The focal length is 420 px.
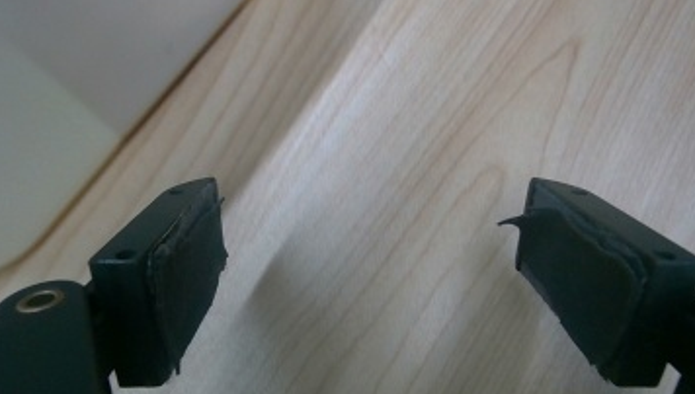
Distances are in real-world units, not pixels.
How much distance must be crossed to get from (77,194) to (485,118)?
0.12 metres

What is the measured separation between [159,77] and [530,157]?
0.11 m

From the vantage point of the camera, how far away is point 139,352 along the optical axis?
0.07m

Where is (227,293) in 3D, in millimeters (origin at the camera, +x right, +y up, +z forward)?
(-32, -26, 113)

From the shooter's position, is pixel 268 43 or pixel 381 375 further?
pixel 268 43

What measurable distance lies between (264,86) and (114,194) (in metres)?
0.06

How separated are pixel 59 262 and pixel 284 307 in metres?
0.07

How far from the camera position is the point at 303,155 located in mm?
125

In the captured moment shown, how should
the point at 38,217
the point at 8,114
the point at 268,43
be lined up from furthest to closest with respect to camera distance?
the point at 268,43 → the point at 38,217 → the point at 8,114

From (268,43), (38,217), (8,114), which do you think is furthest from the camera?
(268,43)

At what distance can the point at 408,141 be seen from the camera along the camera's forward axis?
4.85 inches

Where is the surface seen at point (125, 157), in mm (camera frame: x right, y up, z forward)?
(-70, 13, 131)

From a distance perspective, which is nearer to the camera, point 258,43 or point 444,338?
point 444,338

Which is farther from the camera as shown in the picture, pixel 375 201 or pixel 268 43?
pixel 268 43

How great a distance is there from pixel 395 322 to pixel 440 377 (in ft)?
0.05

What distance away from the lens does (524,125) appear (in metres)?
0.12

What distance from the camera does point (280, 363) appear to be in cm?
10.5

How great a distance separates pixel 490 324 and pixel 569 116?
6.4 cm

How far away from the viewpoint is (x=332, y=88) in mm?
133

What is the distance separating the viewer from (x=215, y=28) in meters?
0.14

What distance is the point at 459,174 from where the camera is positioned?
0.12 metres

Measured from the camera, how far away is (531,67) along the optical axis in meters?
0.13

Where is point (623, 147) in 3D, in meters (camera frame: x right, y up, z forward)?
(0.075, 0.013, 0.116)
